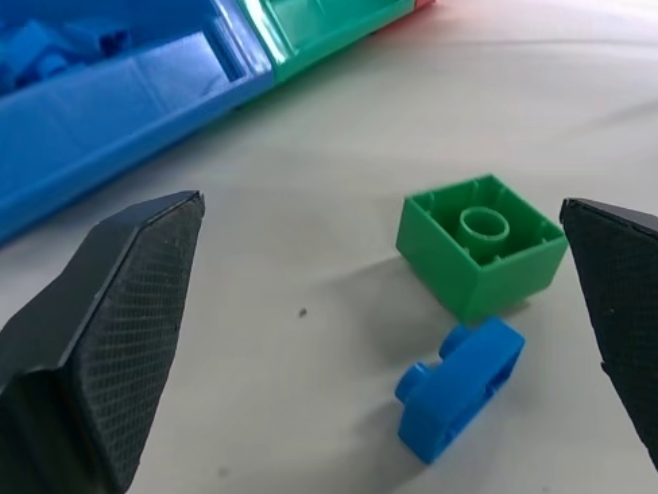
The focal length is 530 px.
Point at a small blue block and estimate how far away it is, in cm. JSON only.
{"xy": [461, 389], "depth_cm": 11.2}
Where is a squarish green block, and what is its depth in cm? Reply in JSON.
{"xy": [480, 244], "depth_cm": 14.7}
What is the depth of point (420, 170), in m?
0.207
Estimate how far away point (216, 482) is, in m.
0.106
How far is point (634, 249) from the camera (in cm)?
8.0
